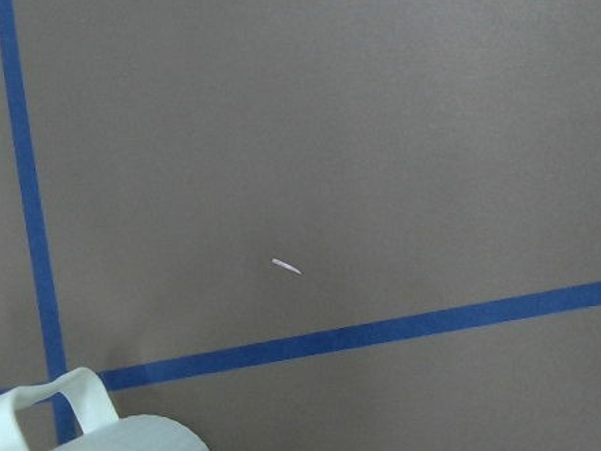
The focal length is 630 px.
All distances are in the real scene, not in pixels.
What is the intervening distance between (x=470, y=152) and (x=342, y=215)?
0.215 feet

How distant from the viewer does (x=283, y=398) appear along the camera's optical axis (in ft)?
0.97

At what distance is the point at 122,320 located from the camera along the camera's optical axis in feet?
1.01

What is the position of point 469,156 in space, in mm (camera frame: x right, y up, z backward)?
(78, 32, -292)

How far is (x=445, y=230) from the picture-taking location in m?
0.29

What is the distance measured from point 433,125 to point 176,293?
0.15m

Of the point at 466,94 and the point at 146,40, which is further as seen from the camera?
the point at 146,40

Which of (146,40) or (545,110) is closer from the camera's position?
(545,110)

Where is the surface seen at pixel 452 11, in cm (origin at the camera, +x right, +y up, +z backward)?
(7.2, 10.1, -29.7)

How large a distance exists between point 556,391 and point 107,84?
25.8cm

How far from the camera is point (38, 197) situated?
1.045ft

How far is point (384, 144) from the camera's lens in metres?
0.30

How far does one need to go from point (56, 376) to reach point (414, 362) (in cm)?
17.3

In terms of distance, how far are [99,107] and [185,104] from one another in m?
0.05

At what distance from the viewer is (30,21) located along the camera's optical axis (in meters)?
0.33

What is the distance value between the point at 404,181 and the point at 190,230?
106 millimetres

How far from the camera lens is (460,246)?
29.0 cm

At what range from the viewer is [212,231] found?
0.31 meters

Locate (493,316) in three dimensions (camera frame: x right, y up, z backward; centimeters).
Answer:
(8.6, -4.0, -28.6)

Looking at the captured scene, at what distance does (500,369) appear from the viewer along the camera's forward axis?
28.4cm
